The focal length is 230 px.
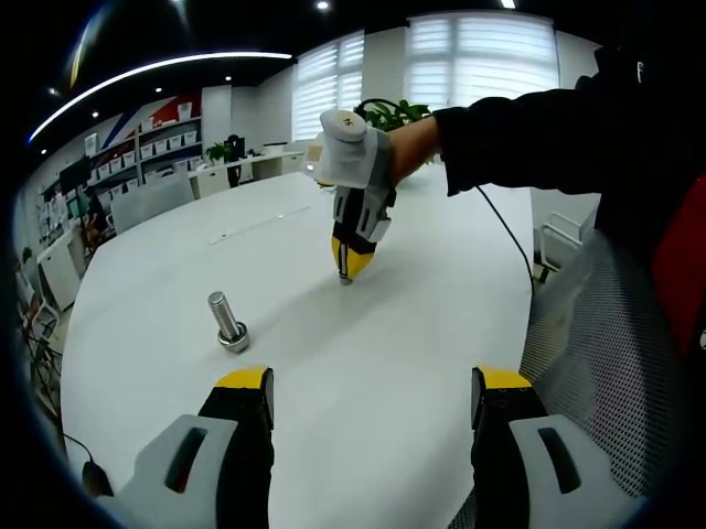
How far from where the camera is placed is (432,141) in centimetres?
21.6

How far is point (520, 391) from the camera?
0.08 m

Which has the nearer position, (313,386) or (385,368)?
(313,386)

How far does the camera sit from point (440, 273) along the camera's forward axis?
35.0 cm

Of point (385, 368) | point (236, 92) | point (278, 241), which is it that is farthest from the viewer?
point (236, 92)

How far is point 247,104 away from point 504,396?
6249 mm

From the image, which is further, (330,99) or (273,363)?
(330,99)

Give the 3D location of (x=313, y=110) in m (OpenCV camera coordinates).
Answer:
(-0.893, -2.625, 3.130)

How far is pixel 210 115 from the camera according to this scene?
335.4 centimetres

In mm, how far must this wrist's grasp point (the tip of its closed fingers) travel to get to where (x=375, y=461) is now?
85

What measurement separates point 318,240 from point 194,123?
5.47 metres

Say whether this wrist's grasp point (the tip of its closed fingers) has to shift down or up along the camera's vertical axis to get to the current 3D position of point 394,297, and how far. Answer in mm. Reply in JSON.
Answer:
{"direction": "up", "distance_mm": 23}

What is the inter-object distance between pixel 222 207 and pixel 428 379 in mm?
784

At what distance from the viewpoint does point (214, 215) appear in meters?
0.60

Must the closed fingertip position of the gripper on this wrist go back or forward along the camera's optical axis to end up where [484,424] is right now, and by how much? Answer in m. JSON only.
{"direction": "back", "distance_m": 0.048}

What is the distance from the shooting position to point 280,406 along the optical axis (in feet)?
0.54

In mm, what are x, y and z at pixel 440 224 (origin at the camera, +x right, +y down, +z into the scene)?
(175, -109, 535)

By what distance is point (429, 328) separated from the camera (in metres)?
0.25

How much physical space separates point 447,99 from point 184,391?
9.155 feet

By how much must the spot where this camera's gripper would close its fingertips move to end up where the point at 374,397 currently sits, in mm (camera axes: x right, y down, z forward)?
(2, 52, 65)

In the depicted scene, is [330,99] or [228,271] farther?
[330,99]

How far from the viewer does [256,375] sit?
0.09m

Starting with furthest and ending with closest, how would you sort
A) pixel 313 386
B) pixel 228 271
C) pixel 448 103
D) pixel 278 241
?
pixel 448 103
pixel 278 241
pixel 228 271
pixel 313 386

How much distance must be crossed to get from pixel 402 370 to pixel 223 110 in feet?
19.45

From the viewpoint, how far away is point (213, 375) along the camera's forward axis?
179 millimetres

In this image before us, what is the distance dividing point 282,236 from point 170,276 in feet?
0.82

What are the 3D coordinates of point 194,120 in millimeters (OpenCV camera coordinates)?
(-3696, -3181, 3158)
